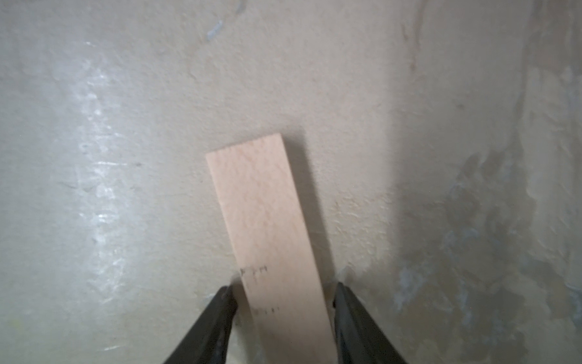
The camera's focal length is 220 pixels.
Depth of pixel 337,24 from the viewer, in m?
0.095m
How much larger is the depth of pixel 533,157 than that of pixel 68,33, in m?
0.034m
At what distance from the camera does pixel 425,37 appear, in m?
0.101m
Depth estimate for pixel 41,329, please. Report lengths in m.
0.086m
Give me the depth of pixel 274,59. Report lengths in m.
0.092m
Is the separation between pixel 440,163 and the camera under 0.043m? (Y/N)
N
